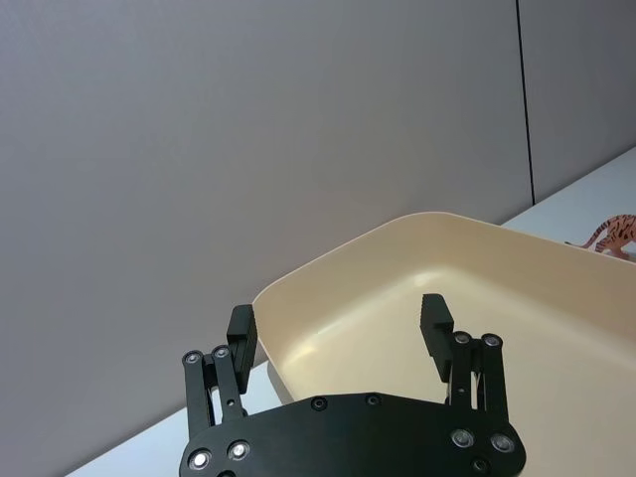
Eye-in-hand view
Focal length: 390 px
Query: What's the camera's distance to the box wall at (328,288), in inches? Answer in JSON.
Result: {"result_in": 16.7}
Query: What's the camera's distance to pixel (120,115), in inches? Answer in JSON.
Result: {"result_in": 12.1}
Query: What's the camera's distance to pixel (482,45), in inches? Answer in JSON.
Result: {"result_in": 17.8}
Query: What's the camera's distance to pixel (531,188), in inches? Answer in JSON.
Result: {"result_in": 21.7}
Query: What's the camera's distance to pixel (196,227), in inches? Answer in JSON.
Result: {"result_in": 14.0}
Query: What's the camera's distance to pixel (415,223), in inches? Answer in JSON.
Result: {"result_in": 17.7}
